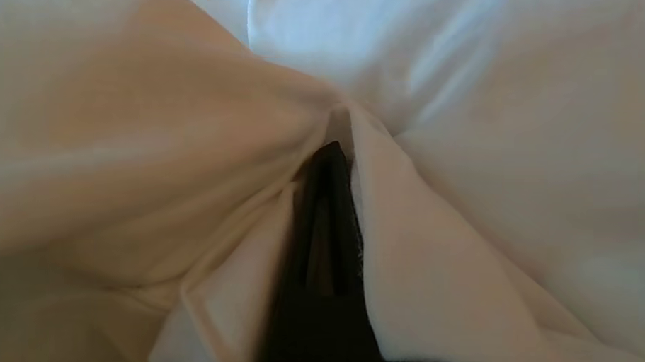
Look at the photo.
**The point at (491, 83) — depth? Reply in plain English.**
From where the picture was taken, the point at (491, 83) is about 14.3 cm away.

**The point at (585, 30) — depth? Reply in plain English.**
From where the picture was taken, the point at (585, 30) is about 14.2 cm away.

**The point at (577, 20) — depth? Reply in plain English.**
From where the picture was taken, the point at (577, 20) is about 14.2 cm away.

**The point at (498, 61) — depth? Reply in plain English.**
From where the picture was taken, the point at (498, 61) is about 14.3 cm away.

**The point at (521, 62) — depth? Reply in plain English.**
From where the picture was taken, the point at (521, 62) is about 14.4 cm away.

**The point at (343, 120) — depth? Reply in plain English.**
From where the picture was taken, the point at (343, 120) is about 13.6 cm away.

